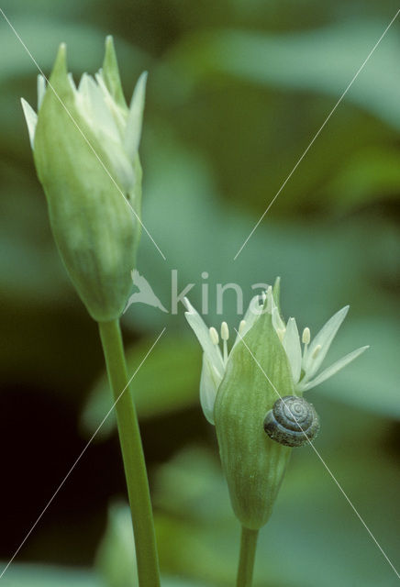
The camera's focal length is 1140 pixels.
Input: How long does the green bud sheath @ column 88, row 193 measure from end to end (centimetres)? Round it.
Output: 3
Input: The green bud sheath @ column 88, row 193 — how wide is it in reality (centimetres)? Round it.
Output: 1
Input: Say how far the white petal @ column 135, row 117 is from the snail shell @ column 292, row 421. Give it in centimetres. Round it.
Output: 4
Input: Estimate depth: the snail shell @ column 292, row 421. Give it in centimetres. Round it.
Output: 13
